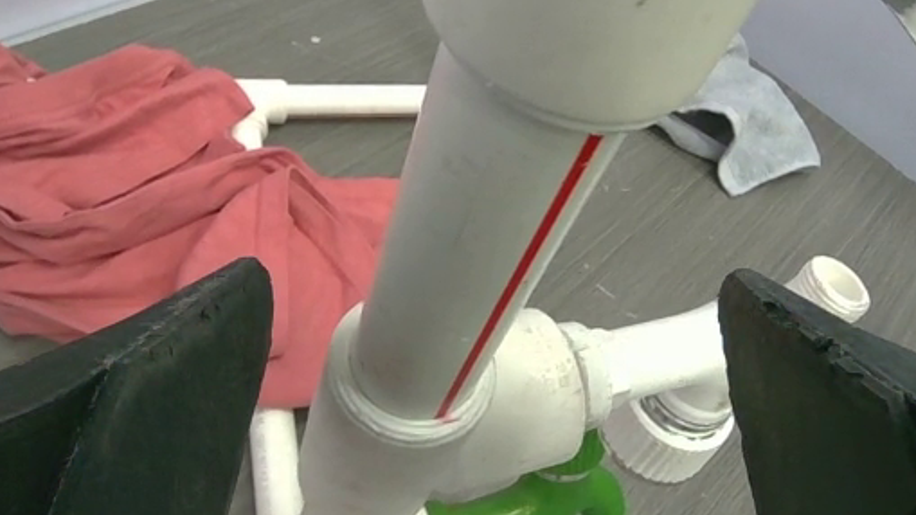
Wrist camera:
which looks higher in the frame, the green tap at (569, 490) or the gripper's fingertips the gripper's fingertips
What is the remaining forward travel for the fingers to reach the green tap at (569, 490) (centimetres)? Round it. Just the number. 2
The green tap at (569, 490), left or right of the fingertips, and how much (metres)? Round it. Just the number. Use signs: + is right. 0.03
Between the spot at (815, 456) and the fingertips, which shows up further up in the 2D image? the fingertips
